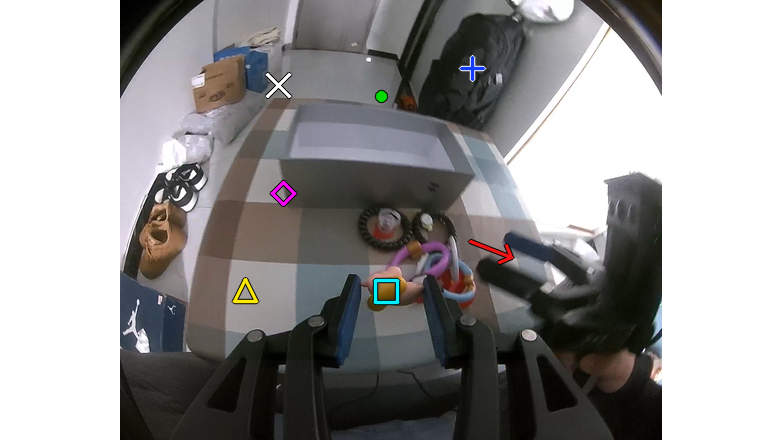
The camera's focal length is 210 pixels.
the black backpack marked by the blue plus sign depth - 14.6 inches
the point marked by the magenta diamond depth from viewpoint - 7.5 inches
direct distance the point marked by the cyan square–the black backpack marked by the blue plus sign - 21.6 inches
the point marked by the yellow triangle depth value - 5.4 inches
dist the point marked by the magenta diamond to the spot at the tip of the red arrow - 10.9 inches
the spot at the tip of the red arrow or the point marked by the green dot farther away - the point marked by the green dot
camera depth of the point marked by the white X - 39.6 inches
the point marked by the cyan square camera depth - 4.1 inches
